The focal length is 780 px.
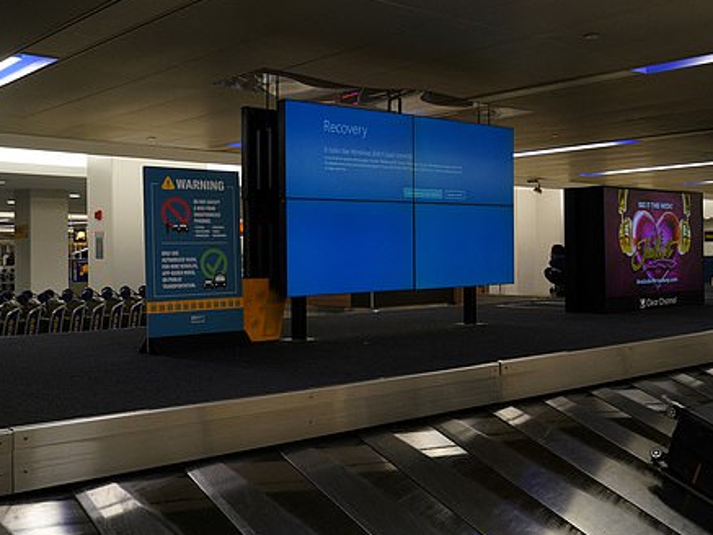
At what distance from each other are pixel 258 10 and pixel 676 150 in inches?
439

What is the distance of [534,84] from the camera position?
29.4 feet

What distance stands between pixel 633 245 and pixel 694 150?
7.07m

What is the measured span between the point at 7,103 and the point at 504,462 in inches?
338

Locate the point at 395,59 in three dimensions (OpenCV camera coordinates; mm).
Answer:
(397, -2106, 7789)

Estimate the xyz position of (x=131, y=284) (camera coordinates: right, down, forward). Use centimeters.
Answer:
(-461, 35, 1616)

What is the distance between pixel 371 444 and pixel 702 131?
34.9 feet

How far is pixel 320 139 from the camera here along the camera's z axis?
254 inches

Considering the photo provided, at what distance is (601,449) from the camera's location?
450 centimetres

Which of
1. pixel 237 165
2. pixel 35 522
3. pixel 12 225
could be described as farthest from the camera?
pixel 12 225

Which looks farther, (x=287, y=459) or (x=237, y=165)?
(x=237, y=165)

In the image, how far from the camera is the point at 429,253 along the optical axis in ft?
23.5

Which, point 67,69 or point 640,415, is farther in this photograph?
point 67,69

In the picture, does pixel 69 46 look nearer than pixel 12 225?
Yes

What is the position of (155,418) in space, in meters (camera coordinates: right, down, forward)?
(-0.89, 0.67, 3.52)

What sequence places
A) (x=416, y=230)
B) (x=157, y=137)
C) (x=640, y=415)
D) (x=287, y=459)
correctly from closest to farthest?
1. (x=287, y=459)
2. (x=640, y=415)
3. (x=416, y=230)
4. (x=157, y=137)

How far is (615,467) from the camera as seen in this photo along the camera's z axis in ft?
14.2

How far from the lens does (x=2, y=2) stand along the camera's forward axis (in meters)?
5.98

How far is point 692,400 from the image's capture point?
5678mm

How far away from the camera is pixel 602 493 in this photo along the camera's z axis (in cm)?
403

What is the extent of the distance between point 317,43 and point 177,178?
2129mm

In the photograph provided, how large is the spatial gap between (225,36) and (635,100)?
571 centimetres

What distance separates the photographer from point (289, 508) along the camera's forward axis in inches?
133
